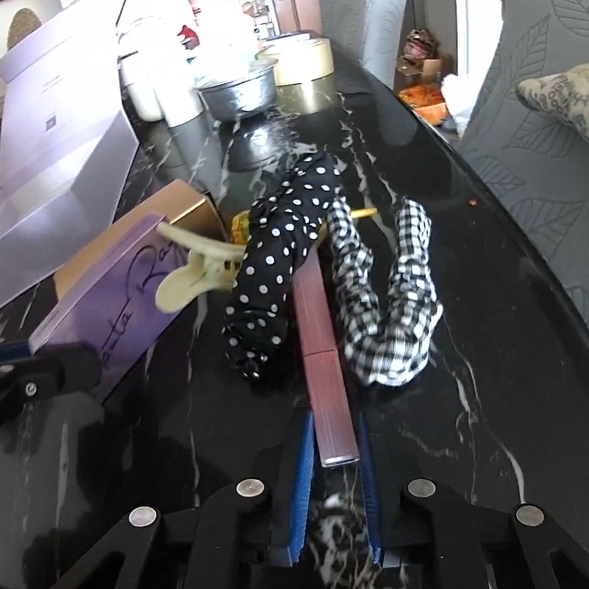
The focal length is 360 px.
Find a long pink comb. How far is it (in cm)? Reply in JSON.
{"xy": [338, 448], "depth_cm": 11.7}
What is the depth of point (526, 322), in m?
0.15
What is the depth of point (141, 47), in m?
0.28
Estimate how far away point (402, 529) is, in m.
0.07
